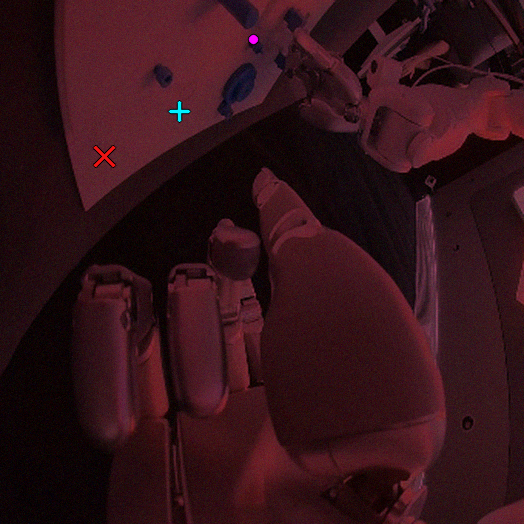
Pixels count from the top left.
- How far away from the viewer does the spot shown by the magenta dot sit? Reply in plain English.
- From the lens, the spot shown by the magenta dot is about 8.0 in away.
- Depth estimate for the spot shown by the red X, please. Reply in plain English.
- The depth of the spot shown by the red X is 6.5 in.
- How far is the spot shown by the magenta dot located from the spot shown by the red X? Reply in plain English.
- Measured in 3D, the distance from the spot shown by the magenta dot to the spot shown by the red X is 8.0 in.
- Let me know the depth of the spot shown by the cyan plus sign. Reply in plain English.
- The z-distance from the camera to the spot shown by the cyan plus sign is 8.7 in.
